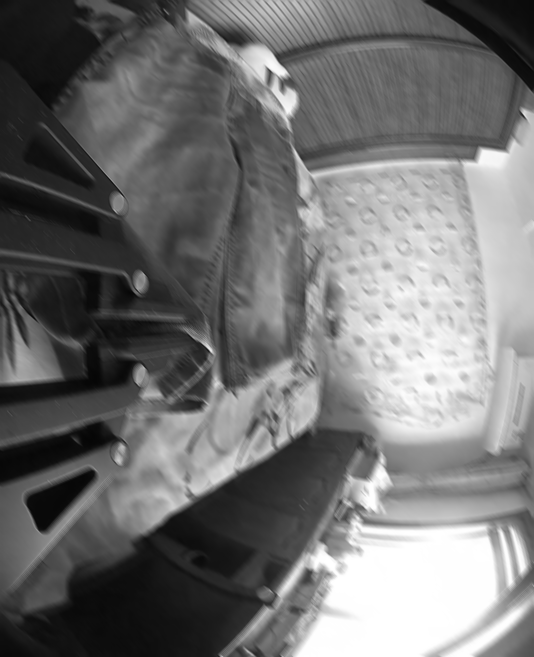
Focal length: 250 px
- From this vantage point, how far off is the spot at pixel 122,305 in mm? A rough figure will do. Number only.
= 70
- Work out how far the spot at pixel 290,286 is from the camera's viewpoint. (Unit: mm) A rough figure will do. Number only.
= 456
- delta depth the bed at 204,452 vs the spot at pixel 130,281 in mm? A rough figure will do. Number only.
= 537
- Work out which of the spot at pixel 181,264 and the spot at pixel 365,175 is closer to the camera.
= spot at pixel 181,264
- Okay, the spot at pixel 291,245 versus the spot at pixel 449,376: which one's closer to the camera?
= spot at pixel 291,245
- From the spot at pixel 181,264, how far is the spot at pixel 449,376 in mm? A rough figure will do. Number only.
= 2138
